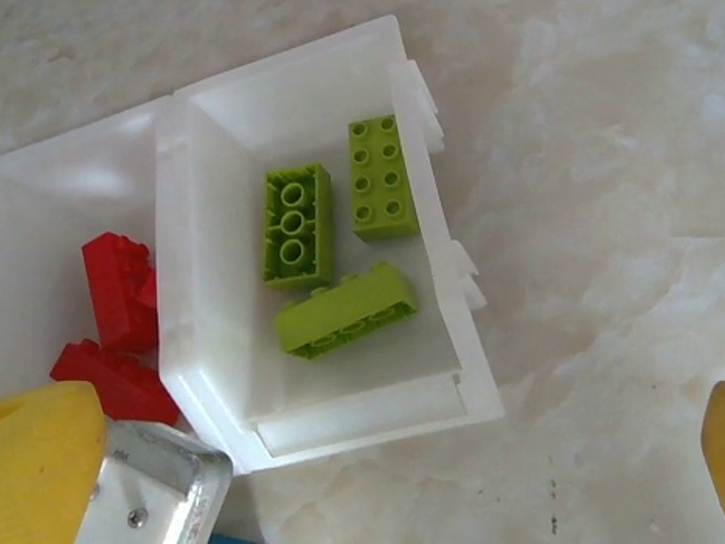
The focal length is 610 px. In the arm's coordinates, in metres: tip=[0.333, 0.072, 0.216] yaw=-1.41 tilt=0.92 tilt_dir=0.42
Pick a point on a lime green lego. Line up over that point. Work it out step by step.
Lime green lego: at (340, 314)
Spot straight below the gripper: (545, 444)
Error right in the picture ≈ -0.085 m
Error up in the picture ≈ 0.056 m
Picture right, in the arm's axes = (cos(yaw), sin(yaw)) = (cos(-1.41), sin(-1.41)) = (0.160, -0.987)
Picture up, in the arm's axes = (-sin(yaw), cos(yaw)) = (0.987, 0.160)
Move = error right × picture right + error up × picture up = -0.085 × (0.160, -0.987) + 0.056 × (0.987, 0.160) = (0.042, 0.093) m
New position = tip + move = (0.333, 0.072) + (0.042, 0.093) = (0.375, 0.165) m
Distance to move = √(0.042² + 0.093²) = 0.102 m
Lined up to begin with (within 0.02 m)? 0.102 ≥ 0.02, so no
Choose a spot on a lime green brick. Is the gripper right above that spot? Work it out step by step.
Lime green brick: at (385, 213)
Spot straight below the gripper: (545, 444)
Error right in the picture ≈ -0.066 m
Error up in the picture ≈ 0.108 m
Picture right, in the arm's axes = (cos(yaw), sin(yaw)) = (cos(-1.41), sin(-1.41)) = (0.160, -0.987)
Picture up, in the arm's axes = (-sin(yaw), cos(yaw)) = (0.987, 0.160)
Move = error right × picture right + error up × picture up = -0.066 × (0.160, -0.987) + 0.108 × (0.987, 0.160) = (0.096, 0.082) m
New position = tip + move = (0.333, 0.072) + (0.096, 0.082) = (0.429, 0.154) m
Distance to move = √(0.096² + 0.082²) = 0.126 m
Lined up (within 0.02 m)? 0.126 ≥ 0.02, so no
